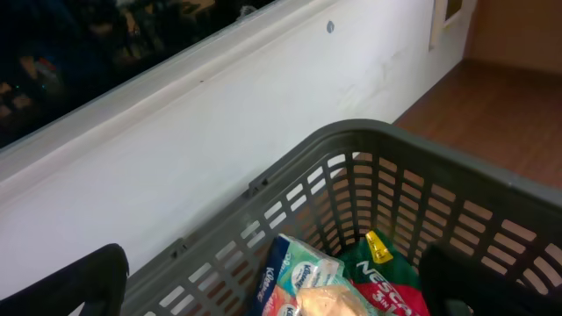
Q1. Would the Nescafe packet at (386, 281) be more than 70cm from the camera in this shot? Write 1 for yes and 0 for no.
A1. 0

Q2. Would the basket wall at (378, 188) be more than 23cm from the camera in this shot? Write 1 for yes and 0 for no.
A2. 1

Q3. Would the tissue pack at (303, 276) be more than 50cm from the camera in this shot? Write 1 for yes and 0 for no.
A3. 0

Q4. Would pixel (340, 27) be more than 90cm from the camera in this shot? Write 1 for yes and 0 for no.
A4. 0

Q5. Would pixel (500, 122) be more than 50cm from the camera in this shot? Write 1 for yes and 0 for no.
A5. 1

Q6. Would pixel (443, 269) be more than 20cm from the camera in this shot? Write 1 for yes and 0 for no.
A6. 0

